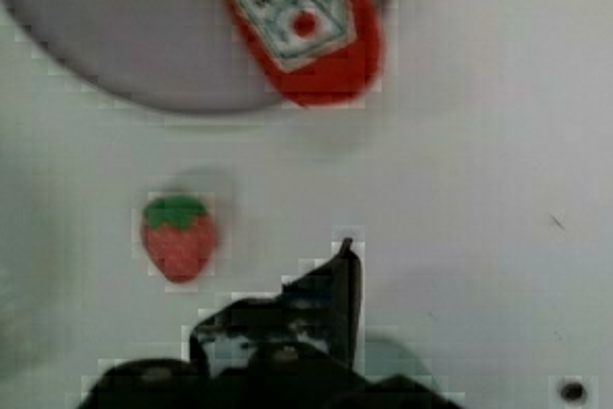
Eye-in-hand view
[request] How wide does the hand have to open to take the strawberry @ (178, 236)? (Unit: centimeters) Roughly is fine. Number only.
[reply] 4
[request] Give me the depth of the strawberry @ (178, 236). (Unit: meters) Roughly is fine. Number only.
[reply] 0.37
